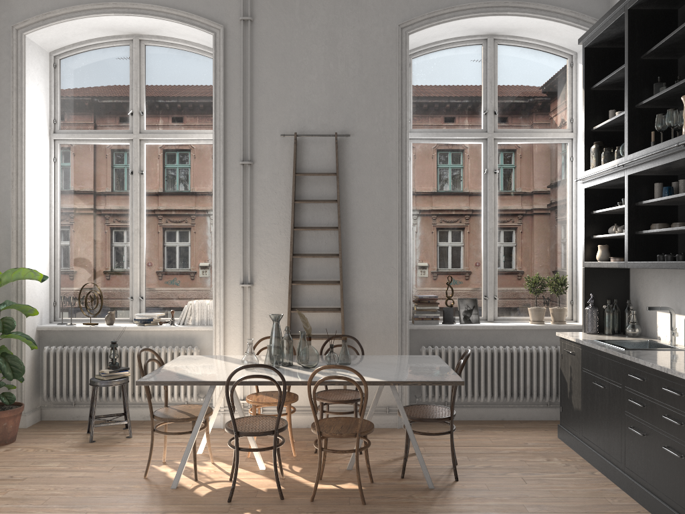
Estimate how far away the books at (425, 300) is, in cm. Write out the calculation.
Edges: (412, 300), (437, 300)
Actual span ≈ 25.1 cm
Apparent span = 437 − 412 = 25 px
Focal length ≈ 590 px
Distance = focal length × actual span ÷ apparent span = 590 × 25.1 ÷ 25 = 592.4 cm
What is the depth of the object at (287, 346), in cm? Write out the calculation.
Edges: (287, 326), (287, 366)
Actual span ≈ 31.1 cm
Apparent span = 366 − 326 = 40 px
Distance = focal length × actual span ÷ apparent span = 590 × 31.1 ÷ 40 = 458.7 cm
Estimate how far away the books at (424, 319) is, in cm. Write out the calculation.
Edges: (412, 318), (439, 318)
Actual span ≈ 27.3 cm
Apparent span = 439 − 412 = 27 px
Distance = focal length × actual span ÷ apparent span = 590 × 27.3 ÷ 27 = 596.6 cm
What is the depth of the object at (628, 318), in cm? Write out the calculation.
Edges: (627, 300), (625, 332)
Actual span ≈ 28.0 cm
Apparent span = √((627 − 625)² + (332 − 300)²) = 32 px
Distance = focal length × actual span ÷ apparent span = 590 × 28.0 ÷ 32 = 516.2 cm
